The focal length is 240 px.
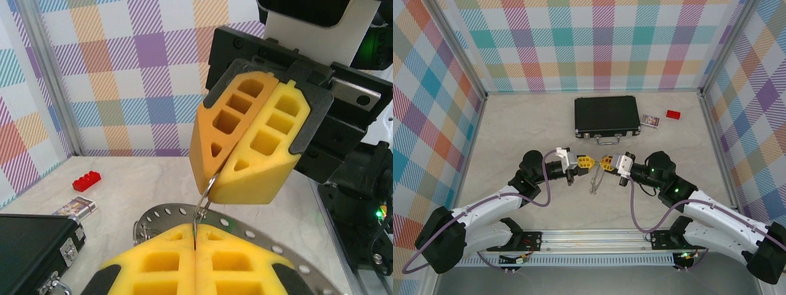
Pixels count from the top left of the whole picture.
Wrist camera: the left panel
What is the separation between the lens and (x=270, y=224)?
43.5 centimetres

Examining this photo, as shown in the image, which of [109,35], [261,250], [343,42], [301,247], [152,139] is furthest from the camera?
[152,139]

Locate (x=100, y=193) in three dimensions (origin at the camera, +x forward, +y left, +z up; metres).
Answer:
(0.586, 0.226, -0.109)

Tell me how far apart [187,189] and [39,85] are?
56.8 centimetres

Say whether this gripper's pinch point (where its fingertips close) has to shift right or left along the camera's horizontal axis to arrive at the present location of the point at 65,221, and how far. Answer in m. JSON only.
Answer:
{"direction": "left", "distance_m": 0.215}

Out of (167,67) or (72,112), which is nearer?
(167,67)

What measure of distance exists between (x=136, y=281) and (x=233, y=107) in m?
0.09

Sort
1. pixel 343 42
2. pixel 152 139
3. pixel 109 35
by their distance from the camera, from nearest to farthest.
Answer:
pixel 343 42
pixel 109 35
pixel 152 139

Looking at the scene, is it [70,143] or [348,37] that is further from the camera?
[70,143]

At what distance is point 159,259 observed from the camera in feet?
0.23

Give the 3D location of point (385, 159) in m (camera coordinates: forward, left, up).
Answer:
(0.333, -0.269, -0.016)

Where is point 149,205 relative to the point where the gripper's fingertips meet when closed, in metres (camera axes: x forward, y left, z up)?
(0.432, 0.095, -0.088)

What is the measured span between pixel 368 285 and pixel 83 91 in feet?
2.73

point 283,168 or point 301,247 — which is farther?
point 301,247

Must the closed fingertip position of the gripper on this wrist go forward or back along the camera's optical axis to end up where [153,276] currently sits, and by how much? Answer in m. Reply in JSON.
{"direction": "back", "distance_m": 0.034}

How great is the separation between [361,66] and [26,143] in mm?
788

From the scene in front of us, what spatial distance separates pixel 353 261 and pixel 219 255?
0.38 meters

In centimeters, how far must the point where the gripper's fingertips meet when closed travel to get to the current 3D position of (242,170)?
3.3

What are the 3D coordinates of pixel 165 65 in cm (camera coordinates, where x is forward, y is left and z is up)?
(69.2, 7.7, 23.8)

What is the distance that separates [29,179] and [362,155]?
80.0 cm

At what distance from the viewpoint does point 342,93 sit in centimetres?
13.0

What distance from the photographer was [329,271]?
13.44 inches

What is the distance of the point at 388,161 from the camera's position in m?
0.34

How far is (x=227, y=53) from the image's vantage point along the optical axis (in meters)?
0.15

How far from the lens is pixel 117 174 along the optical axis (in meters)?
0.66

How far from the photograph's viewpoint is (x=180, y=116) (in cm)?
75.1

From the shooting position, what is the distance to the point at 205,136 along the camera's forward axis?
10.4 cm
